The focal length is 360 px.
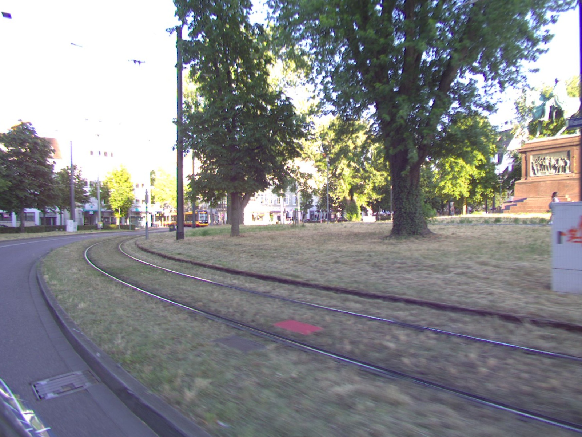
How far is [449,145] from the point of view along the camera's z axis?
12.5 metres

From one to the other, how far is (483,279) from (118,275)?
28.2 ft

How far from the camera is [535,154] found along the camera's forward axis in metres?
28.9

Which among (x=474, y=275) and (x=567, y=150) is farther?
(x=567, y=150)

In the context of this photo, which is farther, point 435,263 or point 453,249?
point 453,249

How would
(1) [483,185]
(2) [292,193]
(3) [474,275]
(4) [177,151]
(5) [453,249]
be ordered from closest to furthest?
(3) [474,275]
(5) [453,249]
(4) [177,151]
(2) [292,193]
(1) [483,185]

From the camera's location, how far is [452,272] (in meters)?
6.80

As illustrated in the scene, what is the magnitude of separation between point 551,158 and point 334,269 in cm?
2854

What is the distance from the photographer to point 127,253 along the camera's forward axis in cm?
1659

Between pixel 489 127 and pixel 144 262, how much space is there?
465 inches

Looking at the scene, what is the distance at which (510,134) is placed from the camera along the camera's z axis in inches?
484

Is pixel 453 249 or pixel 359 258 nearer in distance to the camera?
pixel 359 258

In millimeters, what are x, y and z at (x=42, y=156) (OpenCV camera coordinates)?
(-26998, -6598, 40312)

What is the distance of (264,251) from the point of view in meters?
11.8

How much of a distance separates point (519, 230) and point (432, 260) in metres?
9.02

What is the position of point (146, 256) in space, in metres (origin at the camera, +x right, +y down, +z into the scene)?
(-5.86, 1.48, 14.92)

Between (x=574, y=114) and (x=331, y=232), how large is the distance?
12.7 metres

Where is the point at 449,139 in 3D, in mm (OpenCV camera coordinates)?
(5222, -2537, 11795)

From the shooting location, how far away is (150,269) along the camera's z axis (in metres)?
10.6

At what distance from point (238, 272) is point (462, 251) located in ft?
18.8

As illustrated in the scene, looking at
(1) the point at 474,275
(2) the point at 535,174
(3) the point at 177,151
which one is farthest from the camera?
(2) the point at 535,174

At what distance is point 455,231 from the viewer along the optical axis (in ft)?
52.6

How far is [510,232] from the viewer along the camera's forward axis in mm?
13756
